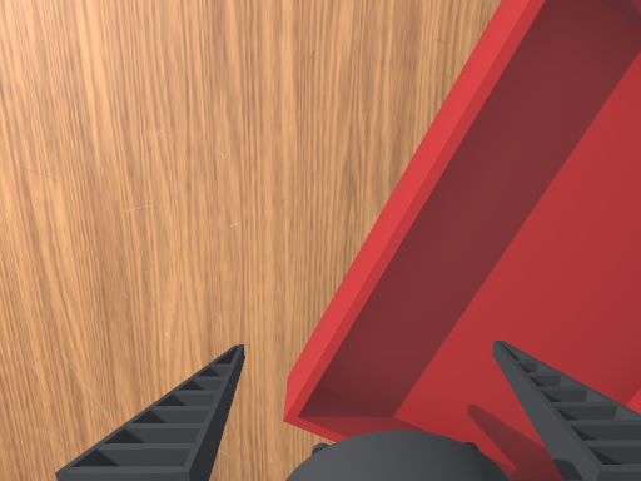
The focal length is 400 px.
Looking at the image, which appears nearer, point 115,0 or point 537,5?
point 537,5

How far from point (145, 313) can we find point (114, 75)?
145 mm

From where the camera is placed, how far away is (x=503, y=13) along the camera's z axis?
0.20 m

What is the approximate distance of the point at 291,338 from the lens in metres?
0.27

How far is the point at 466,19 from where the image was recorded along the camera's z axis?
216 mm

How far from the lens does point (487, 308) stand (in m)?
0.26

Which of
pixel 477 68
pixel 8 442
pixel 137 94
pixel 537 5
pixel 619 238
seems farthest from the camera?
pixel 8 442

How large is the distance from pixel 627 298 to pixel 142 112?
325 millimetres

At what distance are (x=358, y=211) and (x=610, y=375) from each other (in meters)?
0.21

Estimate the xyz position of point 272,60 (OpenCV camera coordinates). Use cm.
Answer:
(-2.6, -9.9, 22.0)

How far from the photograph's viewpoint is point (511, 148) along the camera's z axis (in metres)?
0.23

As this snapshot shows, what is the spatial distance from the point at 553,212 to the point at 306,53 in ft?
0.57

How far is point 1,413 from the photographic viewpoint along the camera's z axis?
28.3cm

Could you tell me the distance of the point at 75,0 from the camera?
8.25 inches

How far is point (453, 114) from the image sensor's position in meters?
0.20

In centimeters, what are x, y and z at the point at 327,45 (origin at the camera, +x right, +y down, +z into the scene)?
(0.4, -10.6, 21.8)

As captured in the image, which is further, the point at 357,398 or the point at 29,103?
the point at 357,398
